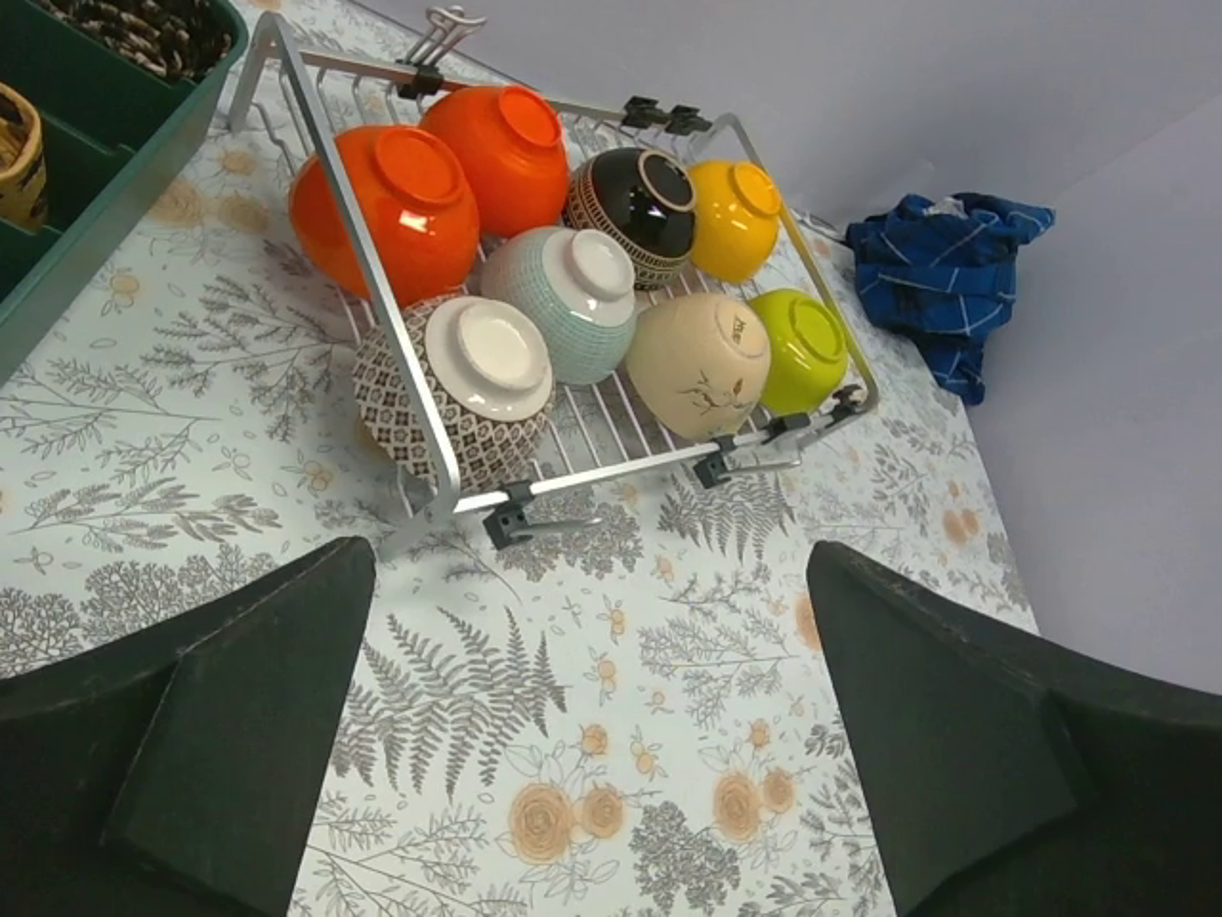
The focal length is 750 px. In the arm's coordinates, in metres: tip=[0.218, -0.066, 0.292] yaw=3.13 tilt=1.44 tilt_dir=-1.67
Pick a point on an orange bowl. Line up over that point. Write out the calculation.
Orange bowl: at (413, 191)
Spot straight below the gripper: (251, 752)
Error right in the image: about -0.007 m, ignoring height (the point only appears right of the landing spot because of the viewpoint)
Error up in the image: about 0.265 m
Image right, in the arm's axes = (cos(yaw), sin(yaw)) = (cos(3.13), sin(3.13)) = (-1.000, 0.012)
Image up, in the arm's axes = (-sin(yaw), cos(yaw)) = (-0.012, -1.000)
Move = error right * image right + error up * image up = -0.007 * (-1.000, 0.012) + 0.265 * (-0.012, -1.000) = (0.004, -0.265) m
Goal = tip + move = (0.218, -0.066) + (0.004, -0.265) = (0.222, -0.331) m
Distance to move = sqrt(0.004^2 + (-0.265)^2) = 0.265 m
Lined up before moving (within 0.02 m)? 0.265 >= 0.02, so no
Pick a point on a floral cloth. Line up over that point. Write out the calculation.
Floral cloth: at (592, 726)
Spot straight below the gripper: (251, 752)
Error right in the image: about 0.188 m
Error up in the image: about 0.034 m
Image right, in the arm's axes = (cos(yaw), sin(yaw)) = (cos(3.13), sin(3.13)) = (-1.000, 0.012)
Image up, in the arm's axes = (-sin(yaw), cos(yaw)) = (-0.012, -1.000)
Move = error right * image right + error up * image up = 0.188 * (-1.000, 0.012) + 0.034 * (-0.012, -1.000) = (-0.188, -0.032) m
Goal = tip + move = (0.218, -0.066) + (-0.188, -0.032) = (0.030, -0.098) m
Distance to move = sqrt((-0.188)^2 + (-0.032)^2) = 0.191 m
Lined up before moving (within 0.02 m)? 0.191 >= 0.02, so no
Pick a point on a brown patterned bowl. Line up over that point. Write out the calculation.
Brown patterned bowl: at (482, 352)
Spot straight below the gripper: (251, 752)
Error right in the image: about 0.042 m
Error up in the image: about 0.177 m
Image right, in the arm's axes = (cos(yaw), sin(yaw)) = (cos(3.13), sin(3.13)) = (-1.000, 0.012)
Image up, in the arm's axes = (-sin(yaw), cos(yaw)) = (-0.012, -1.000)
Move = error right * image right + error up * image up = 0.042 * (-1.000, 0.012) + 0.177 * (-0.012, -1.000) = (-0.044, -0.176) m
Goal = tip + move = (0.218, -0.066) + (-0.044, -0.176) = (0.174, -0.242) m
Distance to move = sqrt((-0.044)^2 + (-0.176)^2) = 0.181 m
Lined up before moving (within 0.02 m)? 0.181 >= 0.02, so no
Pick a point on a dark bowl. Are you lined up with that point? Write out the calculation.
Dark bowl: at (634, 195)
Spot straight below the gripper: (251, 752)
Error right in the image: about 0.145 m
Error up in the image: about 0.370 m
Image right, in the arm's axes = (cos(yaw), sin(yaw)) = (cos(3.13), sin(3.13)) = (-1.000, 0.012)
Image up, in the arm's axes = (-sin(yaw), cos(yaw)) = (-0.012, -1.000)
Move = error right * image right + error up * image up = 0.145 * (-1.000, 0.012) + 0.370 * (-0.012, -1.000) = (-0.149, -0.368) m
Goal = tip + move = (0.218, -0.066) + (-0.149, -0.368) = (0.069, -0.434) m
Distance to move = sqrt((-0.149)^2 + (-0.368)^2) = 0.397 m
Lined up (within 0.02 m)? 0.397 >= 0.02, so no
